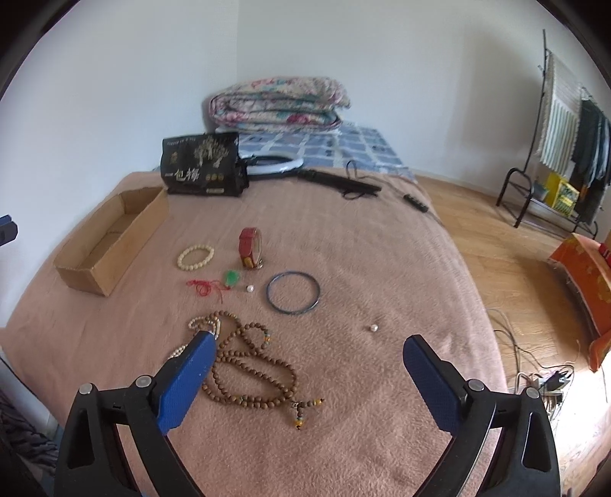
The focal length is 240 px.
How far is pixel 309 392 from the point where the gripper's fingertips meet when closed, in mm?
124

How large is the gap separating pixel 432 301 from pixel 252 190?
1.476 ft

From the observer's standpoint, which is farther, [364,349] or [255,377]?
[364,349]

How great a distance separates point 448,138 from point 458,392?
1955mm

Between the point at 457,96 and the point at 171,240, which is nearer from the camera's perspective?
the point at 171,240

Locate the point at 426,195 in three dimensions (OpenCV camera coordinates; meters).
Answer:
(0.348, -0.203, 0.601)

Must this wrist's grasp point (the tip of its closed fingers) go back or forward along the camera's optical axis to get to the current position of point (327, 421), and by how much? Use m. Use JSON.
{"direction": "forward", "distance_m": 0.060}

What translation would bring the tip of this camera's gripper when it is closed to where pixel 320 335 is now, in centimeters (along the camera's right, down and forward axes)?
(1.5, 4.4, 13.4)

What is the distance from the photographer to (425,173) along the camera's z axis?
63.30 inches

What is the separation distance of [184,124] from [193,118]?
0.269ft

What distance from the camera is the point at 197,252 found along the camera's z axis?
0.361 m

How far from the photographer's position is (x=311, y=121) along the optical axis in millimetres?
1065

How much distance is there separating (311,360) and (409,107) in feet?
5.817

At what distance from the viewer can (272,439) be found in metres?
0.174

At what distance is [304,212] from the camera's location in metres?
0.460

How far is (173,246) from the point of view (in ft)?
1.216

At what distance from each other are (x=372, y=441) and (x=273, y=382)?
4.64 inches

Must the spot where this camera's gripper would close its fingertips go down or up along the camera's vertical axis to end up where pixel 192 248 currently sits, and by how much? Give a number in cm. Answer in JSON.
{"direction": "up", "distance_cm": 6.5}

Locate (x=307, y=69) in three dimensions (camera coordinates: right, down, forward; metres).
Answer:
(0.006, -1.336, 1.197)

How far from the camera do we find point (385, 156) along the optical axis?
884mm

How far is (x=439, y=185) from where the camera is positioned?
4.984 ft

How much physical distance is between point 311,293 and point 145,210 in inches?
13.11

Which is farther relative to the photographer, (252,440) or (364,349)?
(364,349)

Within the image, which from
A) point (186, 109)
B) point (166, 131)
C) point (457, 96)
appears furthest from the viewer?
point (457, 96)

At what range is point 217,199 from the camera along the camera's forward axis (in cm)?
49.7

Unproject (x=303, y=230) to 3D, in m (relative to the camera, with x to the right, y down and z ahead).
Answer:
(-0.006, -0.061, 0.410)

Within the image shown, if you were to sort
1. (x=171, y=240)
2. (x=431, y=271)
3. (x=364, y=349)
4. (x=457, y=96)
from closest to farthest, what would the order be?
1. (x=364, y=349)
2. (x=431, y=271)
3. (x=171, y=240)
4. (x=457, y=96)
